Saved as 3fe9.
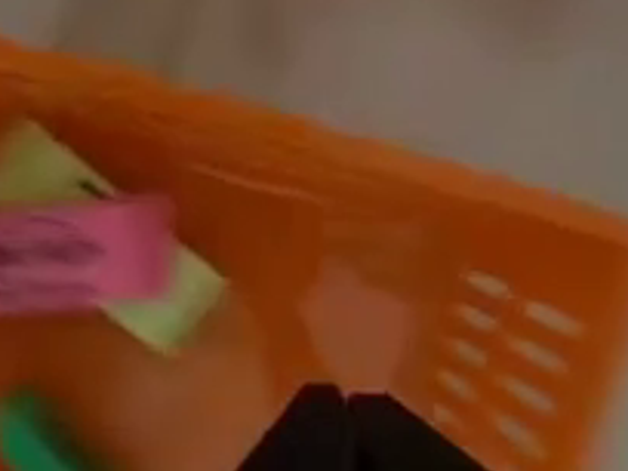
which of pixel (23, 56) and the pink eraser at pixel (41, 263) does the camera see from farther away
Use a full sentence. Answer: Looking at pixel (23, 56) and the pink eraser at pixel (41, 263), the one further back is the pink eraser at pixel (41, 263).
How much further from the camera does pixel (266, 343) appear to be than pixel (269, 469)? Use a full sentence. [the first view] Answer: The additional distance from the camera to pixel (266, 343), beyond pixel (269, 469), is 12.1 centimetres.
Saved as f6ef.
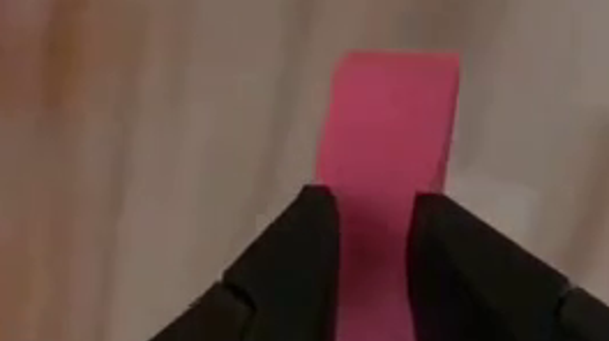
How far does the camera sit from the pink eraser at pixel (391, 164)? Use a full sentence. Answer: Measured from the camera, the pink eraser at pixel (391, 164) is 10.9 centimetres away.
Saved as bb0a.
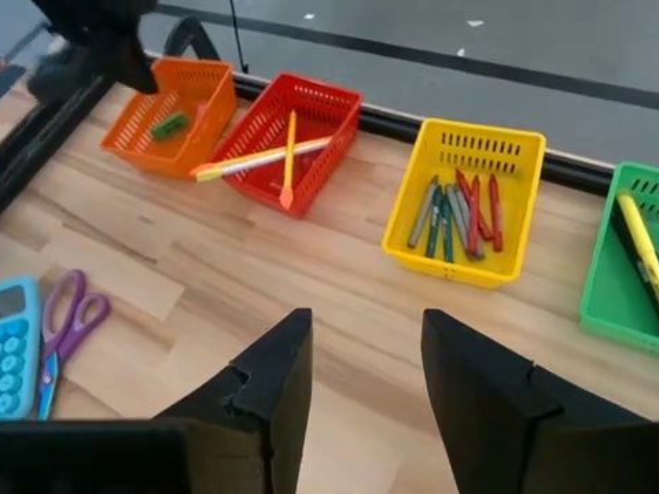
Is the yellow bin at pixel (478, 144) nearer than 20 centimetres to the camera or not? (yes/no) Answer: no
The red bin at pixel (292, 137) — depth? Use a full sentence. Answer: The red bin at pixel (292, 137) lies at roughly 49.1 centimetres from the camera.
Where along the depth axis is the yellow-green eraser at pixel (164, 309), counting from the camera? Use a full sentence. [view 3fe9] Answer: The range from the camera to the yellow-green eraser at pixel (164, 309) is 19.0 centimetres.
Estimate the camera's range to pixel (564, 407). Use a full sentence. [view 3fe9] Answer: The range from the camera to pixel (564, 407) is 16.0 centimetres.
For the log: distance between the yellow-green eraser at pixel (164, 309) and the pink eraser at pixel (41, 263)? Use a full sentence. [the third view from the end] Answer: The yellow-green eraser at pixel (164, 309) and the pink eraser at pixel (41, 263) are 2.6 centimetres apart.
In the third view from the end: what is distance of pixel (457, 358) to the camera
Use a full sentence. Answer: Pixel (457, 358) lies at roughly 19.9 centimetres from the camera.
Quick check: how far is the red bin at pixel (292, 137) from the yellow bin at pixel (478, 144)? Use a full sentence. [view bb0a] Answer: distance from the red bin at pixel (292, 137) to the yellow bin at pixel (478, 144) is roughly 19.5 centimetres
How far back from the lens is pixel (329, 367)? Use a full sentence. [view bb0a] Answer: Seen from the camera, pixel (329, 367) lies at a depth of 40.2 centimetres.
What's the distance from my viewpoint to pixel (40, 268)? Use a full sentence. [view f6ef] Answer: Pixel (40, 268) sits 22.0 centimetres from the camera.
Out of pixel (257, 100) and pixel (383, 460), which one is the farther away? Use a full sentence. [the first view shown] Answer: Of pixel (257, 100) and pixel (383, 460), the more distant from the viewpoint is pixel (257, 100).
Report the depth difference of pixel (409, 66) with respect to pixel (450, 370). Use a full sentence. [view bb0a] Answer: With pixel (450, 370) set to zero depth, pixel (409, 66) sits at 163.9 centimetres.
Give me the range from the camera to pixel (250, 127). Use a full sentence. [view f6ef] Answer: Looking through the camera, pixel (250, 127) is about 20.2 centimetres away.
